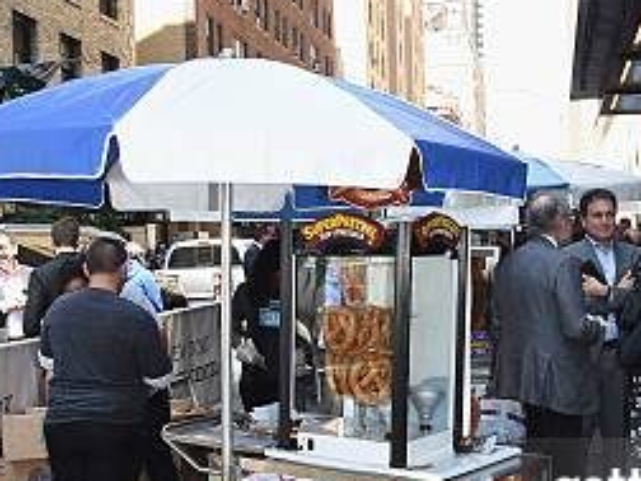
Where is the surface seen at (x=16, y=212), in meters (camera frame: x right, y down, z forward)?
(-5.16, -0.46, 22.11)

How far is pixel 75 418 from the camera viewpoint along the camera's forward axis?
603 cm

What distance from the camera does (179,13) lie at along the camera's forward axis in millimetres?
53999

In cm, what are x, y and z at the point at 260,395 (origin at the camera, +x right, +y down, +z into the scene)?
(-43, 113, 924)

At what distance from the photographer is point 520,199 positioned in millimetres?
5621

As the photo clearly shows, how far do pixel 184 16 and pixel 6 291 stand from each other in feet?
145

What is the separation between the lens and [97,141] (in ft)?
15.4

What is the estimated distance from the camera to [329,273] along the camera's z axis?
495cm

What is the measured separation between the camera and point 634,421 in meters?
6.69

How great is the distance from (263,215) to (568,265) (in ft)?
10.7

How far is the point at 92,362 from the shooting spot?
19.8 feet

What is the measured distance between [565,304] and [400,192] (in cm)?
175

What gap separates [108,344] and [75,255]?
3019mm

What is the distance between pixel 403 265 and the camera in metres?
4.52

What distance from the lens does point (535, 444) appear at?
6820mm

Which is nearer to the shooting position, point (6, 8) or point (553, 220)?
point (553, 220)

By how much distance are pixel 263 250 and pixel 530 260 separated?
268cm

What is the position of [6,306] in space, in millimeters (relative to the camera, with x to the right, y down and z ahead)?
(-2660, 569, 10973)

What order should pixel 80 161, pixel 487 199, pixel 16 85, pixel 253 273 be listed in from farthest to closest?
pixel 16 85 → pixel 253 273 → pixel 487 199 → pixel 80 161

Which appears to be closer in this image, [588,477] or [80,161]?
[80,161]

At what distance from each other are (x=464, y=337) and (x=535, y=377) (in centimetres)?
189

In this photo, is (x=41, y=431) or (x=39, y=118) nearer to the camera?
(x=39, y=118)

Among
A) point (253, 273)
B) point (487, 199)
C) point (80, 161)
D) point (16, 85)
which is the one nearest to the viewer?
point (80, 161)
